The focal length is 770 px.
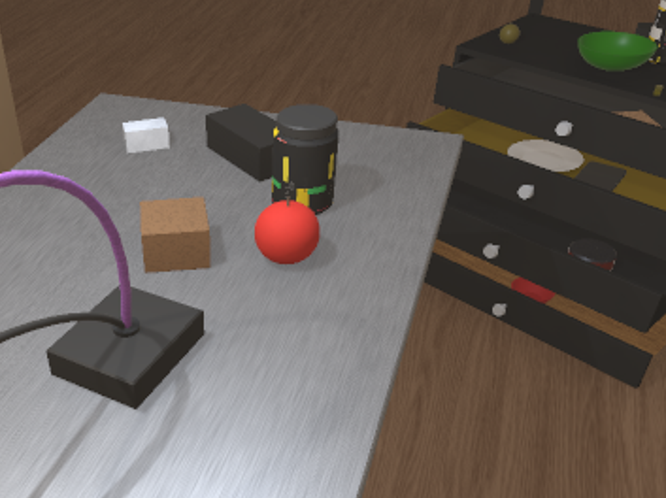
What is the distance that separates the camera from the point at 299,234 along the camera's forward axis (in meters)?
0.835

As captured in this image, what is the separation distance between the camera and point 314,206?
0.951 metres

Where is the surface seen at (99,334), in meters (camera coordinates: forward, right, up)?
(0.696, -0.218, -0.079)

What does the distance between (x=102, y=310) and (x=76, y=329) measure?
37mm

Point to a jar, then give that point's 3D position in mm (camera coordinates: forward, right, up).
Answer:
[304, 155], at (911, -35, 106)

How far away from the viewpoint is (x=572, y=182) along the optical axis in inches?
61.54

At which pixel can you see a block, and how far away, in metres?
(146, 134), 1.082 metres

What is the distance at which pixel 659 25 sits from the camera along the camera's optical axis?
1.716 m

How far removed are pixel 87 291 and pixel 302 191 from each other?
28.4 centimetres

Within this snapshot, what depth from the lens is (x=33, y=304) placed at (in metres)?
0.781

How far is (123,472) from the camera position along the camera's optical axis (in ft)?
1.978

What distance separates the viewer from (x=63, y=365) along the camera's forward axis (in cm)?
67.4

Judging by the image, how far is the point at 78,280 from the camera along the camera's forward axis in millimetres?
824

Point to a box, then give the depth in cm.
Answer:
[242,138], 103.0 cm

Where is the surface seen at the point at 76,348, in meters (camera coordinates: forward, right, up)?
(0.678, -0.235, -0.090)

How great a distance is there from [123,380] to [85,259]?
0.836ft
